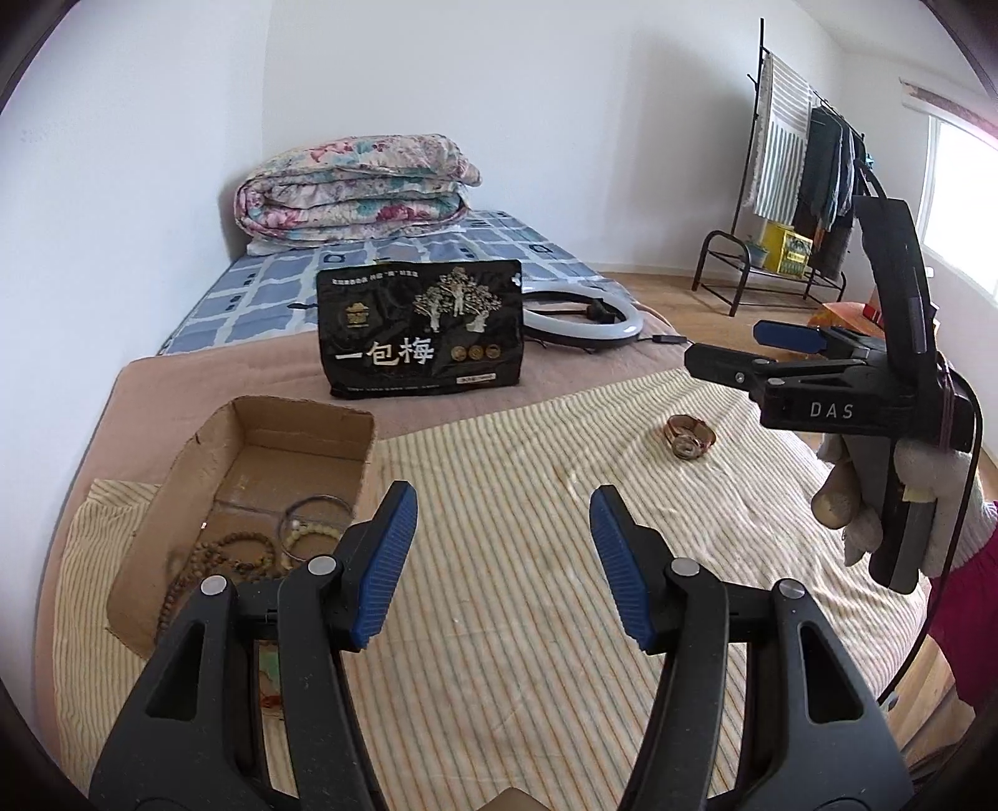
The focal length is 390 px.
Set down on a tray, which would leave less free space on it, the brown-strapped wristwatch or the black snack bag located at x=421, y=330?
Options: the black snack bag | the brown-strapped wristwatch
the black snack bag
Suppose a life-size photo of the brown-strapped wristwatch is scaled to the real-world size of the black snack bag located at x=421, y=330. Does it get enlarged?
Options: yes | no
yes
If someone looks at a mirrored copy of this photo, which side, right or left, should they search for the open cardboard box located at x=187, y=474?
Options: right | left
right
Which way, left or right, should the robot turn its wrist to bring the brown-strapped wristwatch to the middle of the picture?
Options: left | right
right
From which side should air be blown at the open cardboard box located at x=187, y=474 to move it away from the photo's middle, right or left?
Options: right | left
right
Would turning the camera to the left make the brown-strapped wristwatch drift toward the edge of the frame?
Options: no | yes
yes
